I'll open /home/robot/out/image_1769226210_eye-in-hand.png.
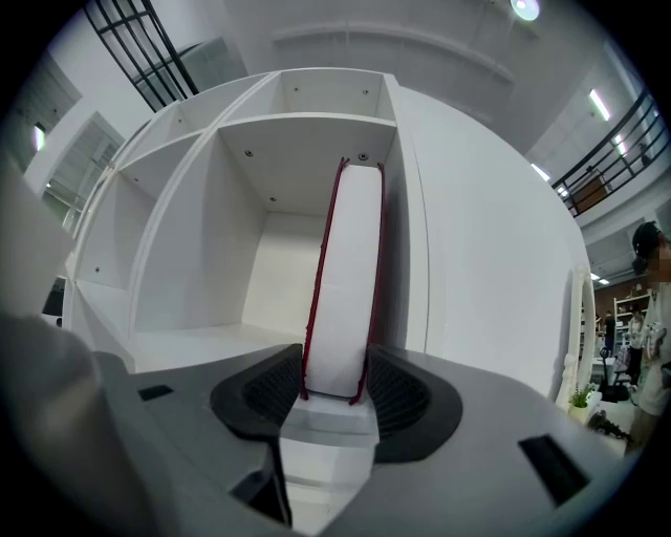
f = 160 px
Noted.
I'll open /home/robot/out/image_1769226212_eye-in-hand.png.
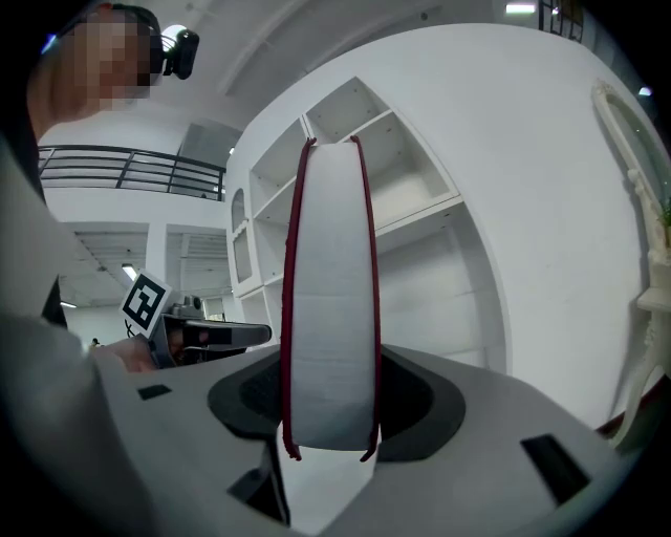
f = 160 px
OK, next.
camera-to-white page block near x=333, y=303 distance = 3 inches
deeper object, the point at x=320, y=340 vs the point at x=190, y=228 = the point at x=190, y=228
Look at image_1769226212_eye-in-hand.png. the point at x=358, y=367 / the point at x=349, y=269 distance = 2 inches
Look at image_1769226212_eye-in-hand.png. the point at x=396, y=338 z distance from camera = 23 inches
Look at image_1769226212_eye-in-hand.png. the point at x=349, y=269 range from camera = 4 inches
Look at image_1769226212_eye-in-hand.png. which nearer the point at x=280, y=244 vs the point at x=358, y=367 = the point at x=358, y=367
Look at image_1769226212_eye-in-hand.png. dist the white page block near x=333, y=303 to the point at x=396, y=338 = 25 inches
